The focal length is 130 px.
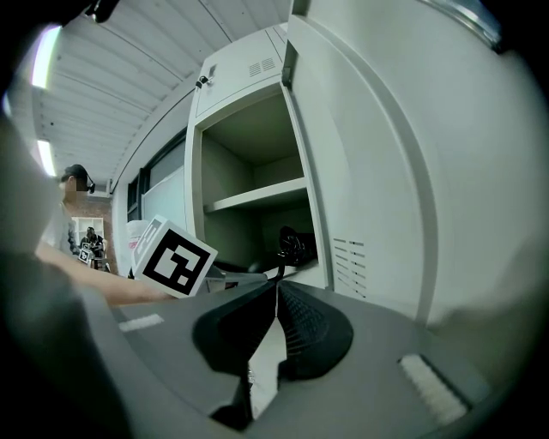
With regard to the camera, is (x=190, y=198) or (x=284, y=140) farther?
(x=284, y=140)

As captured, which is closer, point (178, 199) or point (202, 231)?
point (202, 231)

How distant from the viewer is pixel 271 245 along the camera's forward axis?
61.6cm

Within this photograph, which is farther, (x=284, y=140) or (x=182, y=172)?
(x=182, y=172)

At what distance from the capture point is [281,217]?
59.9cm

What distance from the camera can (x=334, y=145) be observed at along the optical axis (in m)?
0.118

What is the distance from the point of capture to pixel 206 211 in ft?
0.972

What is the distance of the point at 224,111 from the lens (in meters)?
0.243

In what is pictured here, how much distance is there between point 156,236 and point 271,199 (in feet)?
0.798

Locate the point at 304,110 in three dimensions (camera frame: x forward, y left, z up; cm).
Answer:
(16.9, -4.4, 17.1)

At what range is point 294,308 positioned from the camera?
0.256 feet

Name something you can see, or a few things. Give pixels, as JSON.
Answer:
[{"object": "umbrella", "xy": [292, 243]}]

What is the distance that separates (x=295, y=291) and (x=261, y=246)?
51.3 cm

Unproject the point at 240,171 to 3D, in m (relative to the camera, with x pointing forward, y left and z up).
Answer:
(0.505, 0.146, 0.192)

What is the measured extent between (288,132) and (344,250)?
1.324ft

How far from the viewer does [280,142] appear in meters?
0.441

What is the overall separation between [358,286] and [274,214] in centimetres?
51.0

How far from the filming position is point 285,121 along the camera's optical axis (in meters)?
0.321
